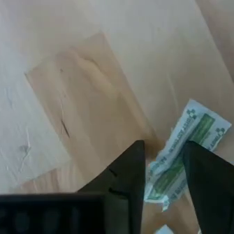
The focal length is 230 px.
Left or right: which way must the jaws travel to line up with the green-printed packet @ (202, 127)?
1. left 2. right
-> 2
